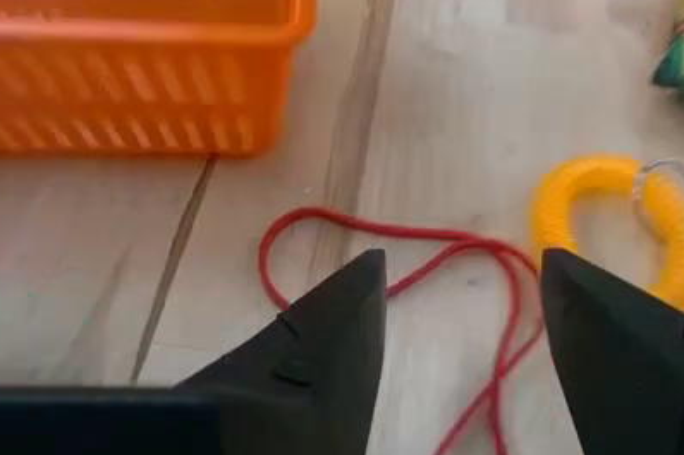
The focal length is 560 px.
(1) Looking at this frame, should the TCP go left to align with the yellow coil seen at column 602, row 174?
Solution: nope
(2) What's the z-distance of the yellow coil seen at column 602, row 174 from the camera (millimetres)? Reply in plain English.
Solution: It's roughly 169 millimeters from the lens.
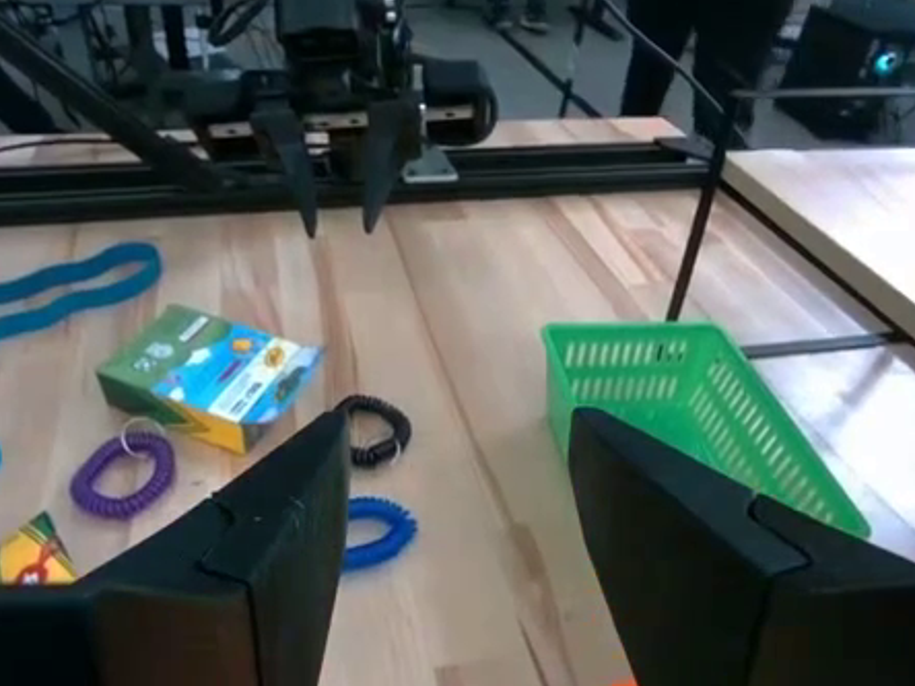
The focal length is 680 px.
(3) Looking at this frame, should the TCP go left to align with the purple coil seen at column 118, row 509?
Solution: yep
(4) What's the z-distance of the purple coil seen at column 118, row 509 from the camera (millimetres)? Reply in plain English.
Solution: It's roughly 333 millimeters from the lens.
